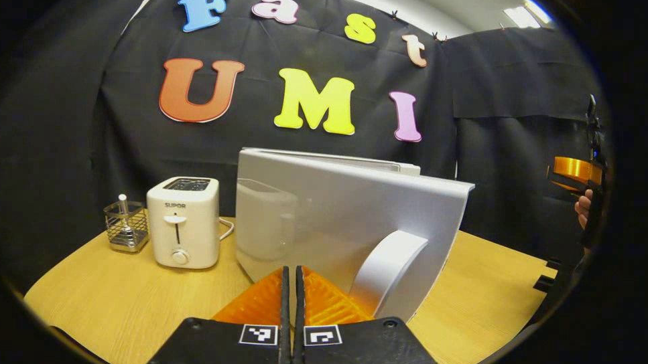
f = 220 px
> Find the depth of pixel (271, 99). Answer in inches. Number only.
27.7
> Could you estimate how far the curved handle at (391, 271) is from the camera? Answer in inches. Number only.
4.0
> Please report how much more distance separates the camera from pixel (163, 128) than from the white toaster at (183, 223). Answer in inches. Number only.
10.5
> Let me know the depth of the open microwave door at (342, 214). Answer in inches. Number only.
6.1
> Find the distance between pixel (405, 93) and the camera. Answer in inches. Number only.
35.8
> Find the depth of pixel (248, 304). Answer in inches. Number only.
3.5
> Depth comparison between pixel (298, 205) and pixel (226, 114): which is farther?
pixel (226, 114)
